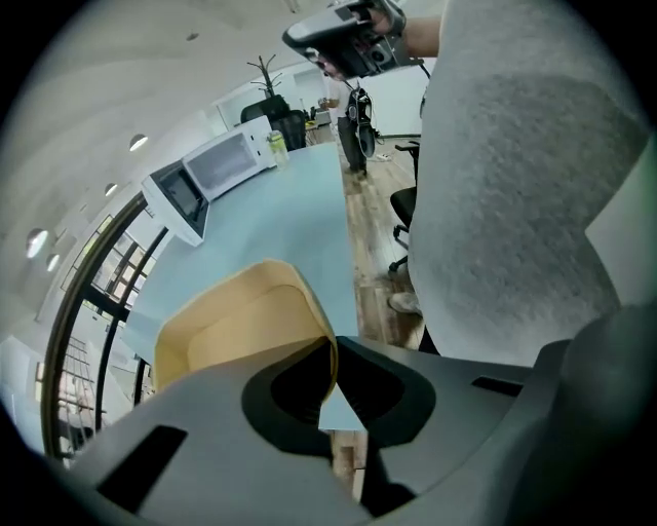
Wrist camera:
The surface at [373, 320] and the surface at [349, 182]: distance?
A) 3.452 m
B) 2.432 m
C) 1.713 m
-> C)
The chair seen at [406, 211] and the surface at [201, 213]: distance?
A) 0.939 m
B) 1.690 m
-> A)
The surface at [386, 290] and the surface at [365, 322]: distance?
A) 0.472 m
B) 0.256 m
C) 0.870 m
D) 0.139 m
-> B)
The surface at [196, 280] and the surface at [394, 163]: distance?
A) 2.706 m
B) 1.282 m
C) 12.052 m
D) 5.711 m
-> A)
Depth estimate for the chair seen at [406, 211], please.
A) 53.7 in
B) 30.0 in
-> B)
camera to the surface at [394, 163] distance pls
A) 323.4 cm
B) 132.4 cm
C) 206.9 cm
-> C)
